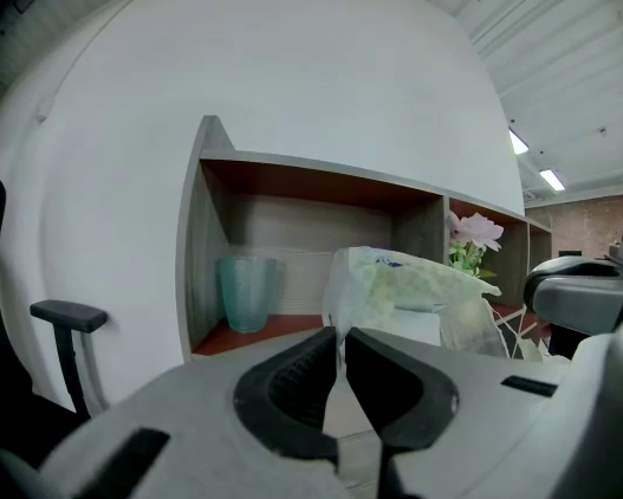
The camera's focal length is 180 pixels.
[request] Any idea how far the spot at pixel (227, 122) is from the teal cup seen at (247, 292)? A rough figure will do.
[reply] Looks like 12 in.
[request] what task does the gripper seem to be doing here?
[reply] handling a plastic package
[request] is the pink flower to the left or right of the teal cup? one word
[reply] right
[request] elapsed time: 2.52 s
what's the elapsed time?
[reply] The elapsed time is 2.52 s.
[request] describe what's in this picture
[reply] A wrist-camera view of a black two-finger gripper at a clear plastic package in front of a grey shelf unit with reddish-brown surfaces, set against a white wall.
